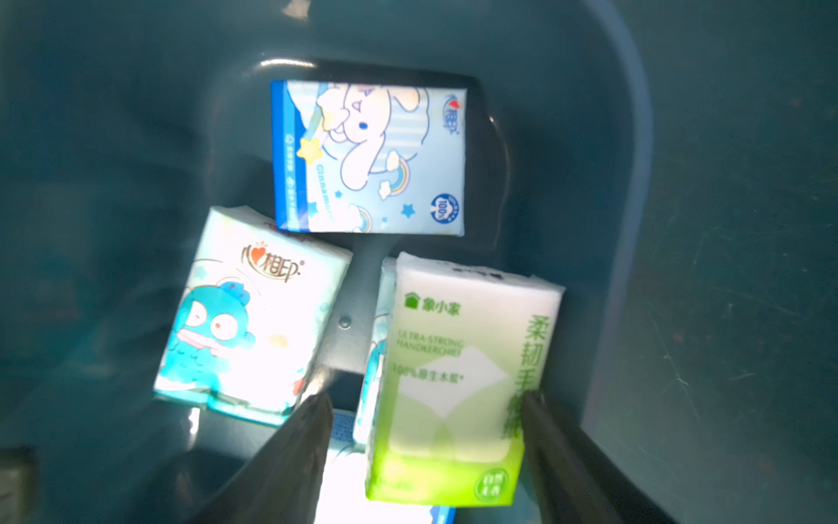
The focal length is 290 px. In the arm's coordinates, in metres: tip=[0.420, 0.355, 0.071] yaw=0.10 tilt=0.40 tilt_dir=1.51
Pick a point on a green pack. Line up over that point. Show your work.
Green pack: pixel (458, 362)
Where the gripper would land: (432, 425)
Gap right in the image ≈ 0.007 m
Gap up in the image ≈ 0.021 m
Image right, in the arm's axes = (cos(yaw), sin(yaw)) = (cos(0.10), sin(0.10)) = (0.995, 0.100)
Image up, in the arm's axes = (-sin(yaw), cos(yaw)) = (-0.100, 0.995)
Move = gap right × image right + gap up × image up = 0.007 × (0.995, 0.100) + 0.021 × (-0.100, 0.995) = (0.005, 0.022) m
Target = tip + move = (0.420, 0.355) + (0.005, 0.022) = (0.425, 0.377) m
Distance to move = √(0.005² + 0.022²) = 0.023 m
Lined up already (within 0.02 m)? 0.023 ≥ 0.02, so no
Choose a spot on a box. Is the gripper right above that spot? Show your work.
Box: pixel (626, 181)
Where the gripper would land: (432, 425)
Gap right in the image ≈ 0.054 m
Gap up in the image ≈ 0.072 m
Image right, in the arm's axes = (cos(yaw), sin(yaw)) = (cos(0.10), sin(0.10)) = (0.995, 0.100)
Image up, in the arm's axes = (-sin(yaw), cos(yaw)) = (-0.100, 0.995)
Move = gap right × image right + gap up × image up = 0.054 × (0.995, 0.100) + 0.072 × (-0.100, 0.995) = (0.047, 0.077) m
Target = tip + move = (0.420, 0.355) + (0.047, 0.077) = (0.467, 0.432) m
Distance to move = √(0.047² + 0.077²) = 0.090 m
Lined up (within 0.02 m)? 0.090 ≥ 0.02, so no
